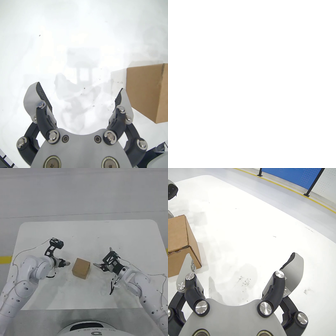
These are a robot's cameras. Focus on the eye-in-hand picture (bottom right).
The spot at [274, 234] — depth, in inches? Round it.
Roughly 11 in from the viewpoint.
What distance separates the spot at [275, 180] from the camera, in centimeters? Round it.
Roughly 223 cm from the viewpoint.
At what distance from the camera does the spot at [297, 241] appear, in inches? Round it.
Somewhere near 11 in.
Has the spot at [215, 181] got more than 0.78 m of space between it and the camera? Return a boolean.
False
